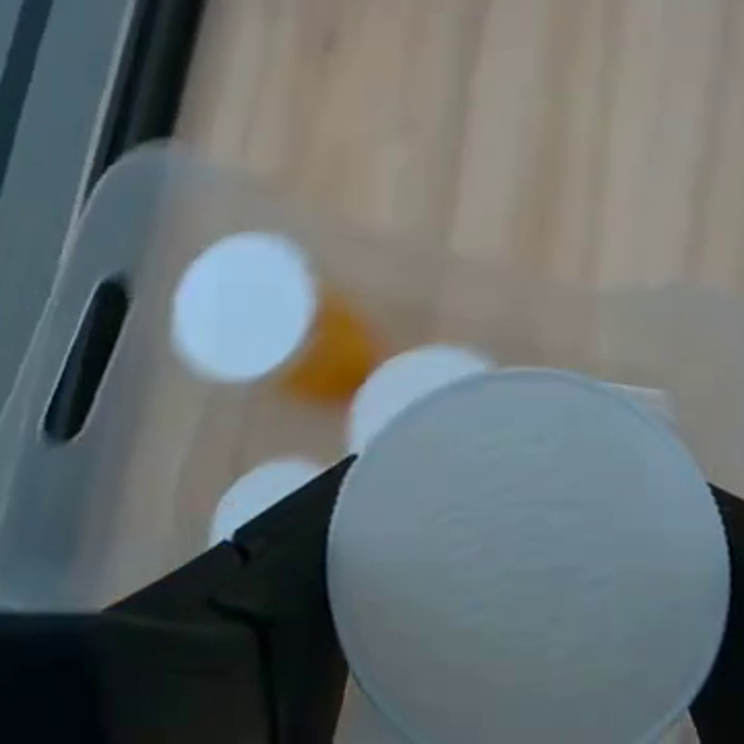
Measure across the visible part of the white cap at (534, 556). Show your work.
Actual span ≈ 4.2 cm
Endpoints: (329, 556), (726, 556)
Span in pixels = 726 - 329 = 397 px
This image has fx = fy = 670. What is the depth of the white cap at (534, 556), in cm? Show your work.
Distance from the camera = focal length * actual span / span in pixels = 670 * 4.2 / 397 = 7.1 cm
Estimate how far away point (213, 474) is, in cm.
26.7
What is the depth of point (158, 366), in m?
0.278
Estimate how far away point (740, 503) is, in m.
0.086
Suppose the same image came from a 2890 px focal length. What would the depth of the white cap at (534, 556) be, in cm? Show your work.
Distance from the camera = focal length * actual span / span in pixels = 2890 * 4.2 / 397 = 30.6 cm
